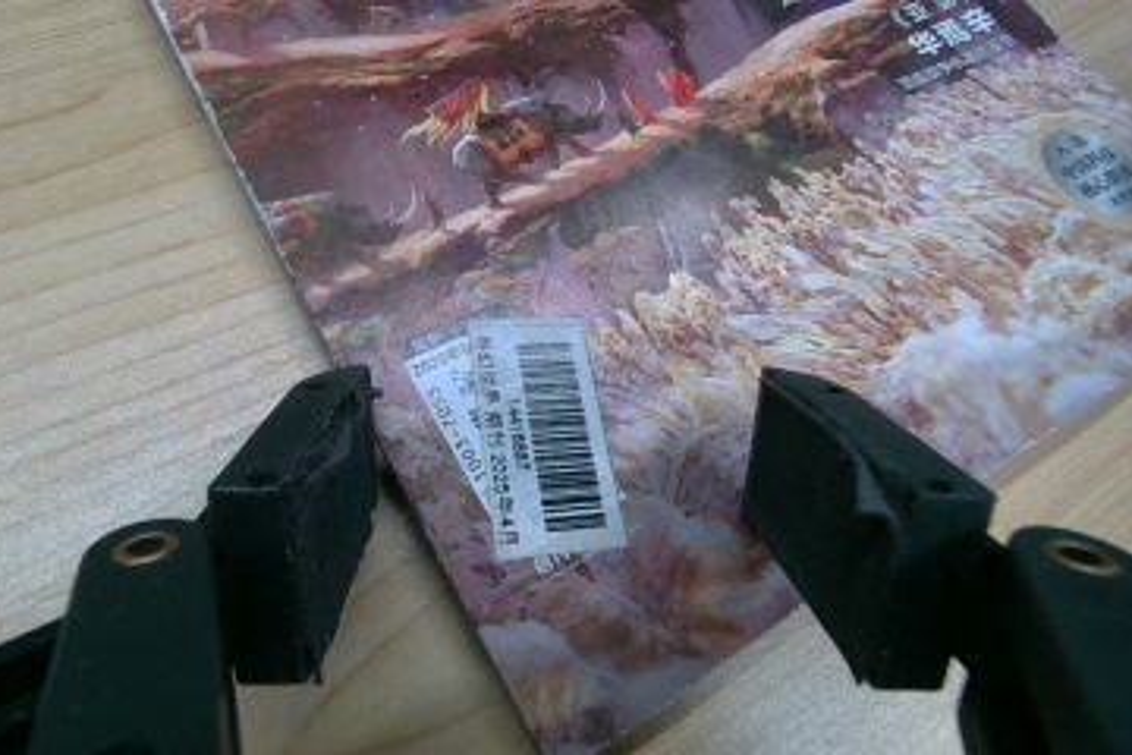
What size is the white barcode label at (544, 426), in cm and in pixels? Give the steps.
Real size ≈ 3.3 cm
Opposite edges: (532, 321), (560, 552)
Size in the image = sqrt((560 - 532)^2 + (552 - 321)^2) = 233 px
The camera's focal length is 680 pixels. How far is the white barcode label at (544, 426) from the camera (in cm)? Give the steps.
Depth = focal length * real size / size in the image = 680 * 3.3 / 233 = 9.6 cm
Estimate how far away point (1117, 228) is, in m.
0.139
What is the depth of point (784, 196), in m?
0.122
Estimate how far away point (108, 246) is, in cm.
12.1
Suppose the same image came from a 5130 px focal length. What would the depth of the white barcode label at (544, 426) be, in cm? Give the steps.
Depth = focal length * real size / size in the image = 5130 * 3.3 / 233 = 72.7 cm
